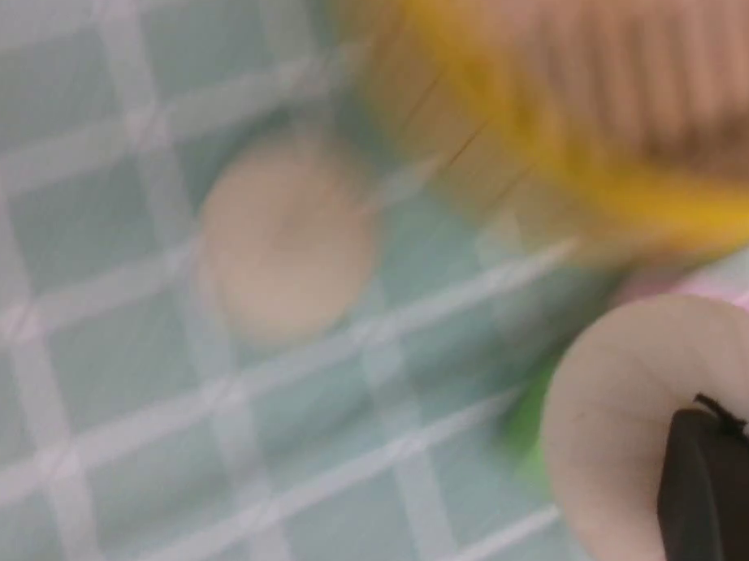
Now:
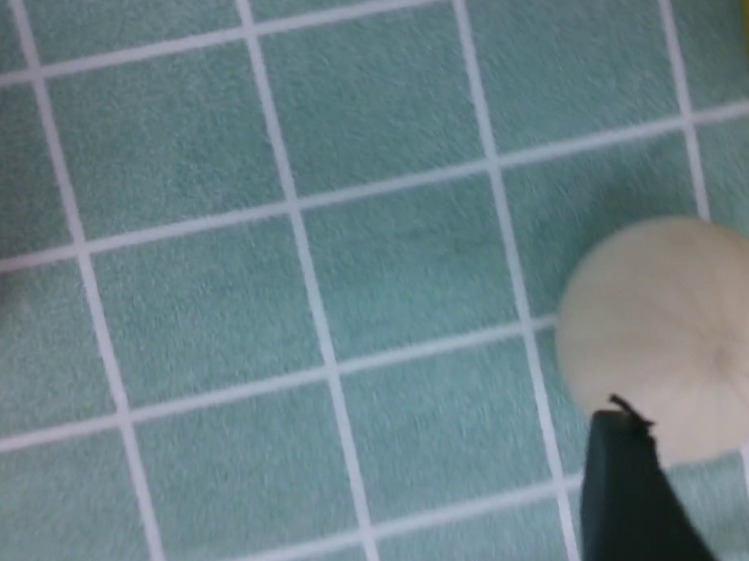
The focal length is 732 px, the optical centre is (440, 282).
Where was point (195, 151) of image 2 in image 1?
out of view
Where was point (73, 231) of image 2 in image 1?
out of view
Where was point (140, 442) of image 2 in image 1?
out of view
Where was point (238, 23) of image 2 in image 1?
out of view
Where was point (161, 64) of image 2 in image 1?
out of view
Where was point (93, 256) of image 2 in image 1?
out of view
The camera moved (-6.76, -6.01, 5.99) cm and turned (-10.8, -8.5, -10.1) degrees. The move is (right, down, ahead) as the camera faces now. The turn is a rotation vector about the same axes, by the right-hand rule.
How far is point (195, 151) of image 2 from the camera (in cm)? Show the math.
Same point in image 1: out of view, so can't triangulate
Depth by eye ≈ 16.6 cm
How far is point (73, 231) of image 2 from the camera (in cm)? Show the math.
Same point in image 1: out of view, so can't triangulate
Depth by eye ≈ 16.5 cm
